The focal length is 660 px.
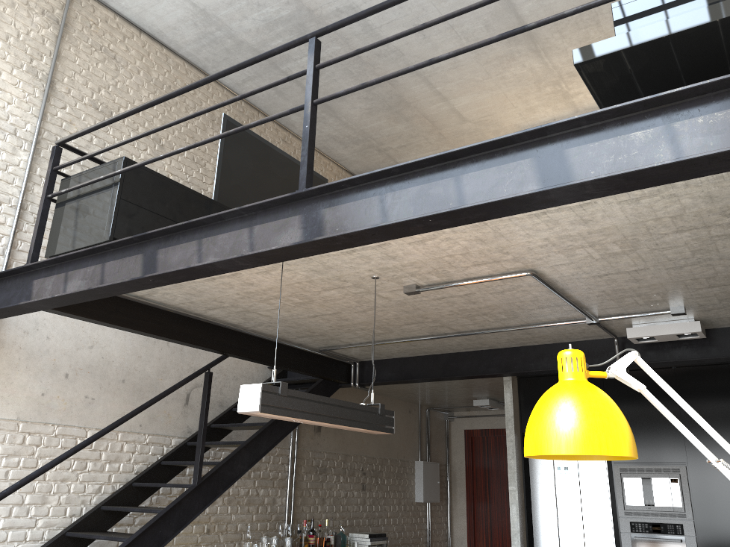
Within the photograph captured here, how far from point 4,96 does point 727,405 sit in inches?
245

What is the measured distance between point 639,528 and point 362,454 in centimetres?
332

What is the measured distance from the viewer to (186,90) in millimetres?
3476

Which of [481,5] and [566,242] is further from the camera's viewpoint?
[566,242]

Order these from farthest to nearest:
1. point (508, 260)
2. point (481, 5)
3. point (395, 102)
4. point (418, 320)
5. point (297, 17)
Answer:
point (395, 102) > point (297, 17) > point (418, 320) > point (508, 260) > point (481, 5)

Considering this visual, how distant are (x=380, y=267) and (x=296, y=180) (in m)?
2.12

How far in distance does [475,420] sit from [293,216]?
7737 mm

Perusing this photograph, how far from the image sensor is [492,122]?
294 inches

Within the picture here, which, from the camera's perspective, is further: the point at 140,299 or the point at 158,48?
the point at 158,48

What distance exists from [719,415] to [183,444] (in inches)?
175

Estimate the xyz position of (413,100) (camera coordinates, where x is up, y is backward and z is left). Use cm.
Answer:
(188, -707, -53)

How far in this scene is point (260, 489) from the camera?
6.55 meters

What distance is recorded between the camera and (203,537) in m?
5.88

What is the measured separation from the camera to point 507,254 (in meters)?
3.37

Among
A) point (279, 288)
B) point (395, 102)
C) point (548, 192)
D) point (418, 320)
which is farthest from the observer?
point (395, 102)

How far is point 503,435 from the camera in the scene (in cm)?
960

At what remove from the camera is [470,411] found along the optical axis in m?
9.98

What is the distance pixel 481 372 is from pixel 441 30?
3095 millimetres

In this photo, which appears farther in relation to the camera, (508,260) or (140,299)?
(140,299)

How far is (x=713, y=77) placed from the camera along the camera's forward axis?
234cm

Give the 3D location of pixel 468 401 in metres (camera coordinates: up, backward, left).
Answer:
(-1.71, -8.95, -1.38)

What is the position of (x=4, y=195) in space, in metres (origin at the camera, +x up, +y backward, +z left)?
(0.57, -4.75, 2.61)

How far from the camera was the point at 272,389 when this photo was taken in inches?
112
